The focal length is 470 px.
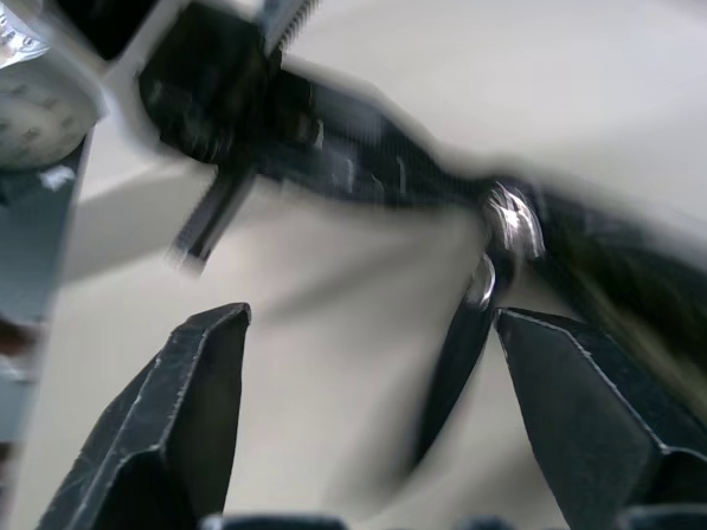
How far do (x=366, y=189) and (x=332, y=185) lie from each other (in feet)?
0.037

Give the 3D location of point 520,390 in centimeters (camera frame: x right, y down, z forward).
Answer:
(3.4, 2.5, 9.5)

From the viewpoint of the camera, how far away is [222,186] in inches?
6.00

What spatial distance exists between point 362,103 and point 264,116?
0.106ft

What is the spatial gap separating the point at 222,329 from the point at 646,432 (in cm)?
6.6

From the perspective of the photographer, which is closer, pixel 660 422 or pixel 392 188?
pixel 660 422

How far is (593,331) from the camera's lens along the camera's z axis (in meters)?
0.079

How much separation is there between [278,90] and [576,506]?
136mm

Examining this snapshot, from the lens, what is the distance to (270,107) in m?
0.151

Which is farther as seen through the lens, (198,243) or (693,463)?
(198,243)

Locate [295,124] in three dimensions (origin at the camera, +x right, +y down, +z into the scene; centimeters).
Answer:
(-1.9, -4.6, 15.2)

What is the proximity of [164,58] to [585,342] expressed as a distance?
0.131 m

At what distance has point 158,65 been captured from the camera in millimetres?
134

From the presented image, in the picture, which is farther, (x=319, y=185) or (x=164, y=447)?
(x=319, y=185)

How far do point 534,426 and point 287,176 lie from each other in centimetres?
10.3

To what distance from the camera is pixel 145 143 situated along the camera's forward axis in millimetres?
151

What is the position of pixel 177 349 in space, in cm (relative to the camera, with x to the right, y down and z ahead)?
(-2.8, 1.3, 7.3)

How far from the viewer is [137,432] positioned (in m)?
0.060

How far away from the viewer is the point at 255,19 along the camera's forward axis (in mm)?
139

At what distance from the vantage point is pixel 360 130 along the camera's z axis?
0.476 feet

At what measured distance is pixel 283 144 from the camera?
5.95 inches
